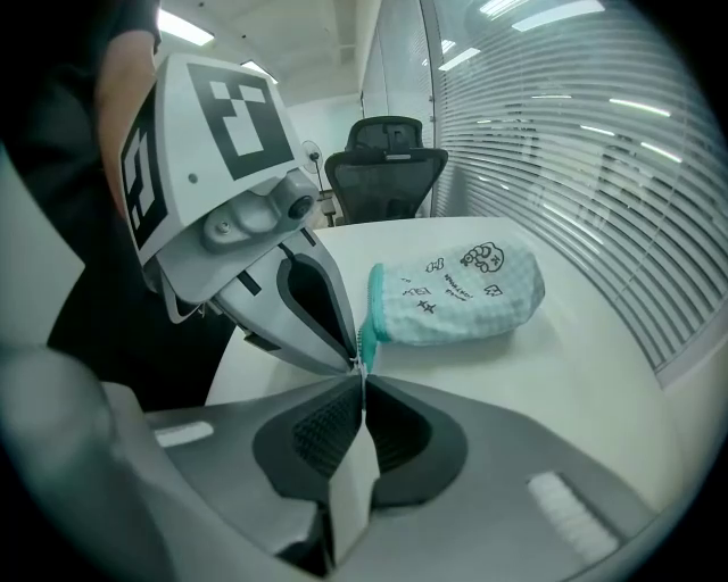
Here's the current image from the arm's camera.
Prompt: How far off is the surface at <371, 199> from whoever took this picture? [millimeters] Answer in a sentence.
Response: The camera sees the surface at <371, 199> at a depth of 771 mm.

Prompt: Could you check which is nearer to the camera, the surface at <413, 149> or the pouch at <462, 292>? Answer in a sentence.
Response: From the camera's viewpoint, the closer of the surface at <413, 149> and the pouch at <462, 292> is the pouch at <462, 292>.

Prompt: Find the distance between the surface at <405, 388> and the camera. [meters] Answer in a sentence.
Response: The surface at <405, 388> lies at roughly 0.069 m from the camera.

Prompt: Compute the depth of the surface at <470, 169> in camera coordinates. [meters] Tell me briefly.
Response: The depth of the surface at <470, 169> is 0.541 m.

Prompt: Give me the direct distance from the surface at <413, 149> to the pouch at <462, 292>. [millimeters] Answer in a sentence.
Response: The actual distance between the surface at <413, 149> and the pouch at <462, 292> is close to 664 mm.

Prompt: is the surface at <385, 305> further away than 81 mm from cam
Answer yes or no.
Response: yes

